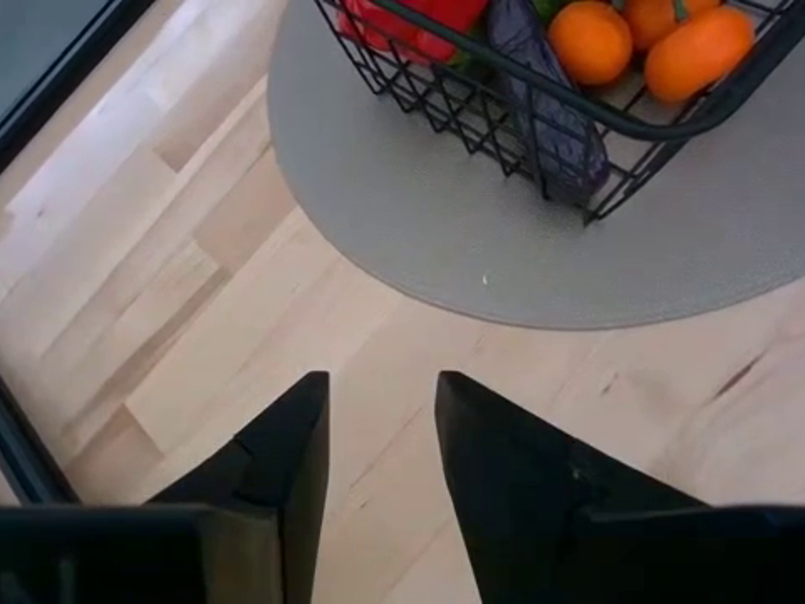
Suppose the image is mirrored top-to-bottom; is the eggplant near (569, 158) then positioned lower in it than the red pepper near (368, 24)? no
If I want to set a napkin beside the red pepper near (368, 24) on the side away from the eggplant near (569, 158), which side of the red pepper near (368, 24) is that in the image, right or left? left
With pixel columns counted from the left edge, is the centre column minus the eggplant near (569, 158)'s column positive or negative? negative
